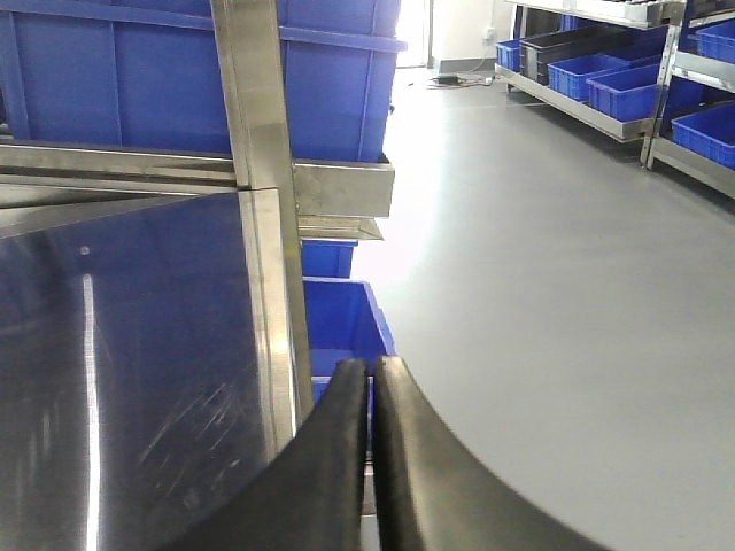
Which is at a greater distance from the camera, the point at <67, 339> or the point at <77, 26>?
The point at <77, 26>
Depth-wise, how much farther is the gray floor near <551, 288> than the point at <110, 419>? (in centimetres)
Approximately 163.5 cm
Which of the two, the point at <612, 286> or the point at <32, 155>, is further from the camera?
The point at <612, 286>
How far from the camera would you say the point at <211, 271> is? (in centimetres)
Approximately 47.9 cm
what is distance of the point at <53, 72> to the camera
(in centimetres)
Approximately 65.6 cm
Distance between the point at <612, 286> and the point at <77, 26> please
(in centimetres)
Approximately 180.0 cm
